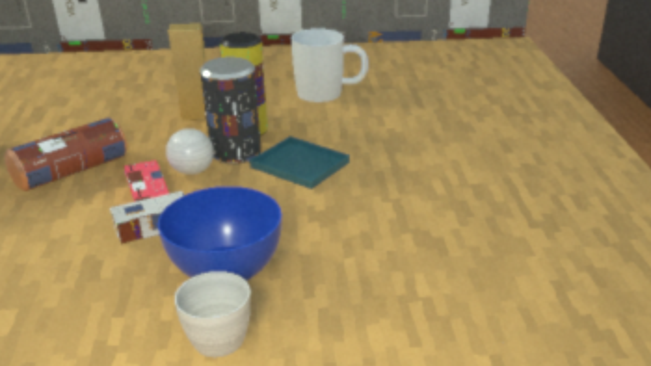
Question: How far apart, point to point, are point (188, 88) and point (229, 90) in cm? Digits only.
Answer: 16.9

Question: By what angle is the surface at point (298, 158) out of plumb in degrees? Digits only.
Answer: 90

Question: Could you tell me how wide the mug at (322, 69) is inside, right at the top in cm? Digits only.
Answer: 7.3

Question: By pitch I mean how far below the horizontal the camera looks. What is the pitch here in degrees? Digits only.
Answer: 30

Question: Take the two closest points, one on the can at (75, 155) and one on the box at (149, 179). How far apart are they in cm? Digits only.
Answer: 2.6

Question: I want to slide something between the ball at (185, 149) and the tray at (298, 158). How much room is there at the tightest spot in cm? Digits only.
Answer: 4.5

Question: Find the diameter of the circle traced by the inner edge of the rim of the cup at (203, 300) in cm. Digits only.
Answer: 6.1

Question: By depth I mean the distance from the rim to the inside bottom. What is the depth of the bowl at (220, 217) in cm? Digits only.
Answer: 5.9

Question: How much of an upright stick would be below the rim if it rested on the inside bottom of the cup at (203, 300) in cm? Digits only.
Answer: 4.8

